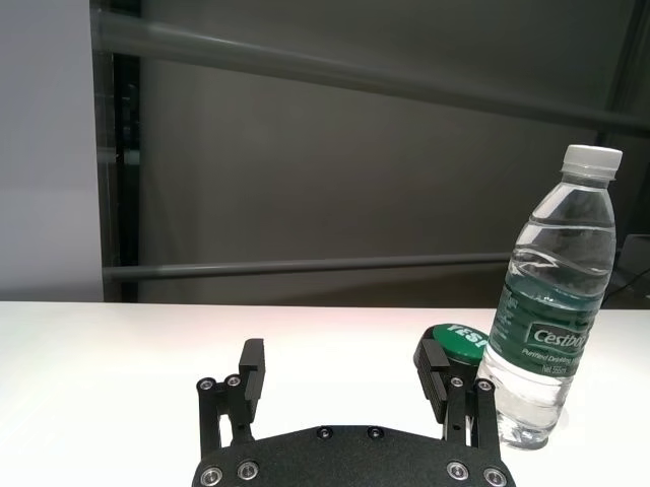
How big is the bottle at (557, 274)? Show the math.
True span ≈ 21.5 cm
Opposite edges: (502, 439), (600, 147)
Apparent span = √((600 - 502)² + (439 - 147)²) = 308 px
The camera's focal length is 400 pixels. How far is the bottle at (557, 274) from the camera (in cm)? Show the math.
Depth = focal length · true span / apparent span = 400 · 21.5 / 308 = 27.9 cm
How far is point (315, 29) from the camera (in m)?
0.742
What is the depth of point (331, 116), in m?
0.824
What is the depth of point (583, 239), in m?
0.248
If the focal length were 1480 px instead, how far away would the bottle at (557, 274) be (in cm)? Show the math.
Depth = focal length · true span / apparent span = 1480 · 21.5 / 308 = 103.3 cm
